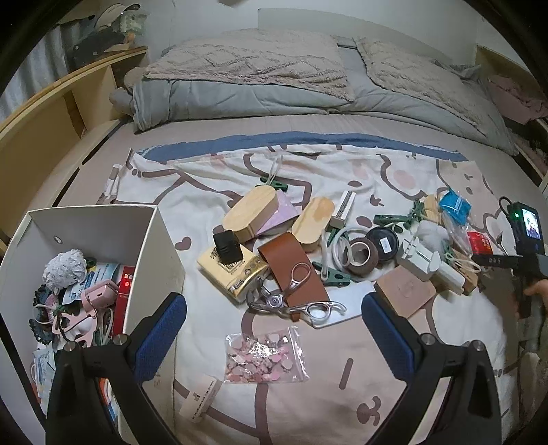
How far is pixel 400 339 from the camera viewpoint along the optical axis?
0.065 m

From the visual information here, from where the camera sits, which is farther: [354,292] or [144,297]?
[354,292]

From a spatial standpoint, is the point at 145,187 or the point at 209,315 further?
the point at 145,187

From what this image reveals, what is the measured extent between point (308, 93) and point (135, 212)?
606mm

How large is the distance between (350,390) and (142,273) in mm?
219

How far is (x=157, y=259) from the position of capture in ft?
0.544

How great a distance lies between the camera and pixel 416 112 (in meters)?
0.550

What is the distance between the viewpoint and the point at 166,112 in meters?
0.511

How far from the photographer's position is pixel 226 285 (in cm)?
21.7

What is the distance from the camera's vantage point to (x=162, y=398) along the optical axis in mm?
128

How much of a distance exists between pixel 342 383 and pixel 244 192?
294 millimetres

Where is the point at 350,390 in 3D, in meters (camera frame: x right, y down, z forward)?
(0.080, 0.158, 0.159)

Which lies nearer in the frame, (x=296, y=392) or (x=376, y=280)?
(x=296, y=392)

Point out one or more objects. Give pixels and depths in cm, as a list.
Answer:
- brown leather strip (295,274): 23.4 cm
- blanket (260,79): 51.9 cm
- white box (164,246): 18.5 cm
- printed cloth (212,192): 32.5 cm

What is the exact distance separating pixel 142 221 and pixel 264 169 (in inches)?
8.99

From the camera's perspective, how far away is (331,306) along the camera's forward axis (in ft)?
0.682

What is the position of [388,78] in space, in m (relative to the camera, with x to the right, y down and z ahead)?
(0.430, -0.574, 0.526)

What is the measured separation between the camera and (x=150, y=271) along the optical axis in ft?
0.492
